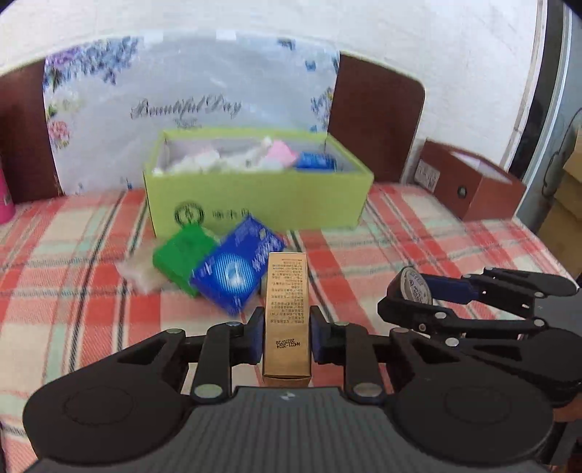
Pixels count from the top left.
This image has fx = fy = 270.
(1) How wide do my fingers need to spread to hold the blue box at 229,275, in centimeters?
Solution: About 5 cm across.
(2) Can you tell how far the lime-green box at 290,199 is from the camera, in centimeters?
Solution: It's roughly 32 cm from the lens.
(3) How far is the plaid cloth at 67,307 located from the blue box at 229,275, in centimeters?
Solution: Looks like 18 cm.
